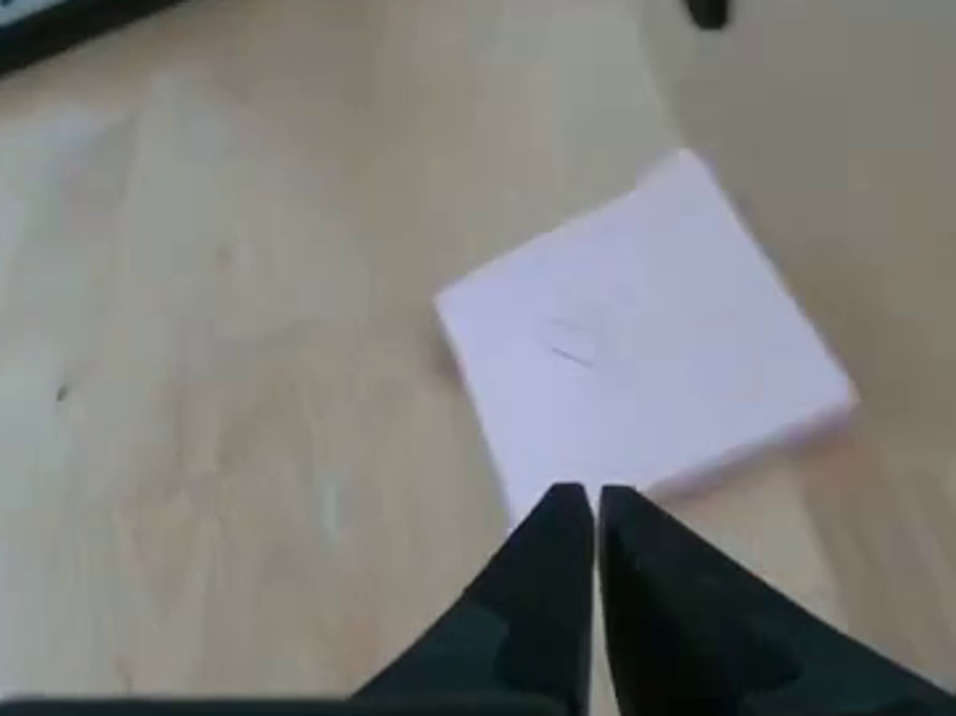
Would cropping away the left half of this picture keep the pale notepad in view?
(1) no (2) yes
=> (2) yes
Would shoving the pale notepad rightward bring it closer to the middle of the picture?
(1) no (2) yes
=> (1) no
